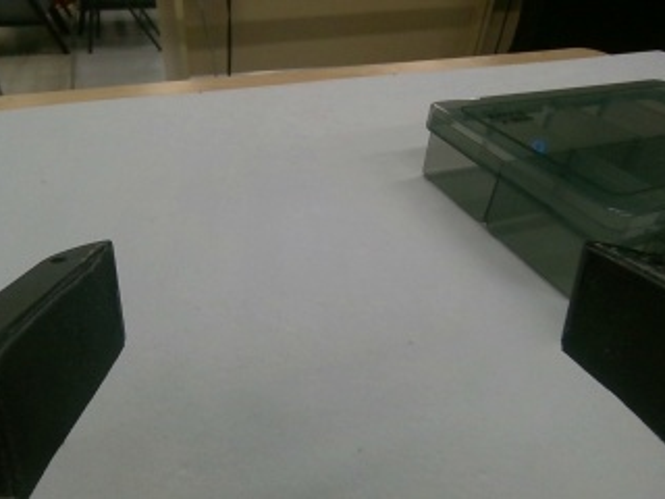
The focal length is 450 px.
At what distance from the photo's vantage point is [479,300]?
212 millimetres

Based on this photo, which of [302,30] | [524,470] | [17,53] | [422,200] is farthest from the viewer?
[17,53]

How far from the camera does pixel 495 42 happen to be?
1832mm

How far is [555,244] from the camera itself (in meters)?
0.216

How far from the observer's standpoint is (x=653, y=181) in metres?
0.266

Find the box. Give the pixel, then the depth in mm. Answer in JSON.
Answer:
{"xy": [582, 156], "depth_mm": 248}

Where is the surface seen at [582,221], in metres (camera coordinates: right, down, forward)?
(0.105, -0.012, 0.199)

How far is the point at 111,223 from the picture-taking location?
0.760 feet

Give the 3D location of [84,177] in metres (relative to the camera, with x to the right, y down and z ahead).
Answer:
(-0.152, -0.044, 0.263)

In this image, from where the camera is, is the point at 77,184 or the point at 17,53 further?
the point at 17,53

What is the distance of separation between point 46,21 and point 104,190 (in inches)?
134.20

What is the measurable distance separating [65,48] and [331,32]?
6.954 ft

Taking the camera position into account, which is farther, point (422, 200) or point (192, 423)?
point (422, 200)

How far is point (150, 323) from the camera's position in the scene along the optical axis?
0.603ft

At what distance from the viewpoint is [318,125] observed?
1.168 feet

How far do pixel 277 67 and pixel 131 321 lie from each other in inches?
61.04

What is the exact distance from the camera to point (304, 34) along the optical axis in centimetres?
155.1

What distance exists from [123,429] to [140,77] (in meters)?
2.650
